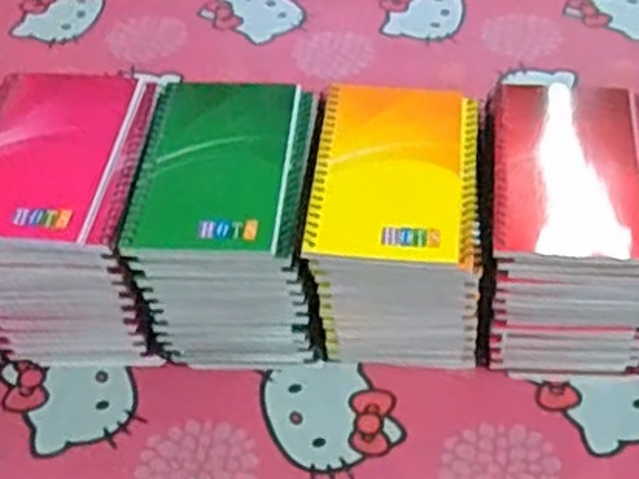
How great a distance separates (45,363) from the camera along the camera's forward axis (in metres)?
0.555

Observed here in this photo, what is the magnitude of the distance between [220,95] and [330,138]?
7.9 centimetres

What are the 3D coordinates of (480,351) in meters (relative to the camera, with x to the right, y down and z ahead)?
(0.096, 0.067, 0.523)

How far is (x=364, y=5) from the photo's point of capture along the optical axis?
77.8 cm

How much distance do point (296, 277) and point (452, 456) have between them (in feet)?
0.454

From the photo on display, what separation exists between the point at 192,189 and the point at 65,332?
128mm

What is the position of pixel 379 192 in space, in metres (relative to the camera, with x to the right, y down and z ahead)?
(0.033, -0.026, 0.480)

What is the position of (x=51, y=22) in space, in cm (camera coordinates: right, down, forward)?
(-23.1, -18.8, 77.7)

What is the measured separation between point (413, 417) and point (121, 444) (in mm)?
171

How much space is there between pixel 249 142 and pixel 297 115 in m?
0.036

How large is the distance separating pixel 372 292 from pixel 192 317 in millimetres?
105

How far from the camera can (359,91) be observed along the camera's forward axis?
21.01 inches

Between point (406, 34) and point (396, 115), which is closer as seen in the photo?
point (396, 115)

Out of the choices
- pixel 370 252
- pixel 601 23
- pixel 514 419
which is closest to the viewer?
pixel 370 252

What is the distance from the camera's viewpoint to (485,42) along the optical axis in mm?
736

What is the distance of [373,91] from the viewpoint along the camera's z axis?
53.4cm

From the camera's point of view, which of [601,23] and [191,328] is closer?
[191,328]

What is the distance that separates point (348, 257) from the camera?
457 mm

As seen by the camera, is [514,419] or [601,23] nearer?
[514,419]

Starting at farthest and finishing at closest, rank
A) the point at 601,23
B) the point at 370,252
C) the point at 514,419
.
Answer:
the point at 601,23, the point at 514,419, the point at 370,252

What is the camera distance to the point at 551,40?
0.732 m

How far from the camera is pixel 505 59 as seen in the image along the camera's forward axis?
28.35 inches

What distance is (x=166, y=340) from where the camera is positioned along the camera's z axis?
52.9 cm
